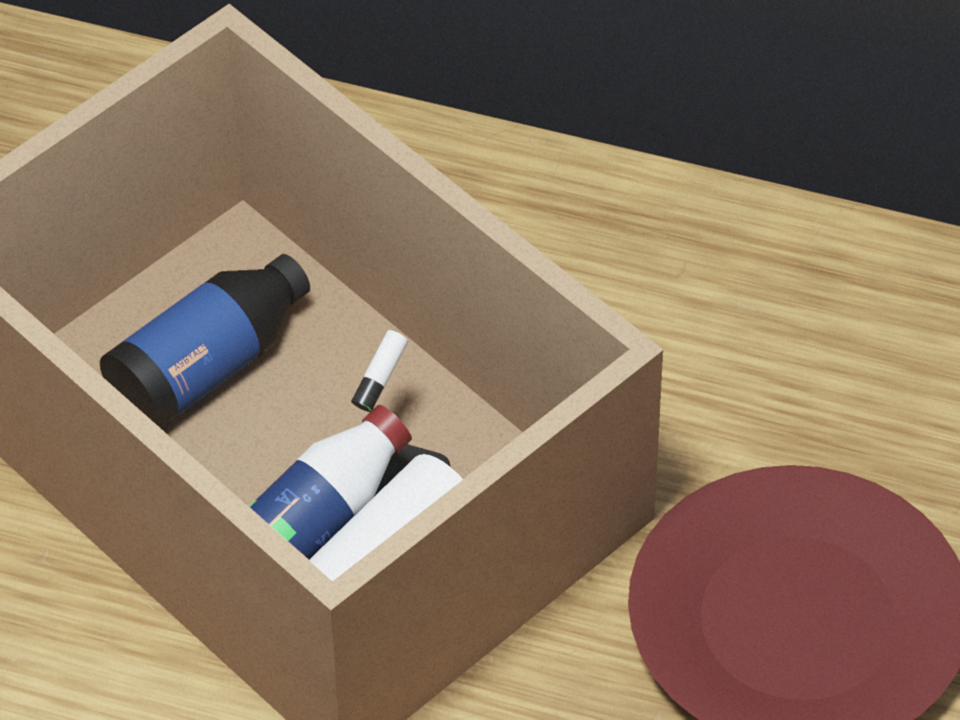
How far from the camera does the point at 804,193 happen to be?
2402 mm

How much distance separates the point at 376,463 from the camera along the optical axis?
219.6cm

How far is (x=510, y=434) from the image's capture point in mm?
2280

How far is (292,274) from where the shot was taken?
2306mm

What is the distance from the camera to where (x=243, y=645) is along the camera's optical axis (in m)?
2.138

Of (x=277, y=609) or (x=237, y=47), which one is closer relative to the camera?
(x=277, y=609)

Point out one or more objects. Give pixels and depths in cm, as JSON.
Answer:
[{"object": "plate", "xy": [797, 600], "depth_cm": 220.1}, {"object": "bottle", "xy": [204, 338], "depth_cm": 226.0}]

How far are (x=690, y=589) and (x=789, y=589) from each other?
0.060 m

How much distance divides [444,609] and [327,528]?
0.113 meters

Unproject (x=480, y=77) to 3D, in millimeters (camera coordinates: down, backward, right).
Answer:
(-204, -2634, 0)

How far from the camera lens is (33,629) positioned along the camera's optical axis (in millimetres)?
2197

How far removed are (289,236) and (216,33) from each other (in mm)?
171

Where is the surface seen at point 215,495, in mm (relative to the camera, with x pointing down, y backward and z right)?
(76, -2048, -148)

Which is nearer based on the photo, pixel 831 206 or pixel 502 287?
pixel 502 287

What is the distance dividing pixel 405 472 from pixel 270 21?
577mm

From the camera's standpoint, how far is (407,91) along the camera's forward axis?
2671 mm

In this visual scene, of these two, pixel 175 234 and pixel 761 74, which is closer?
pixel 175 234

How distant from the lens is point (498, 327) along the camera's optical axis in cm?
222.2
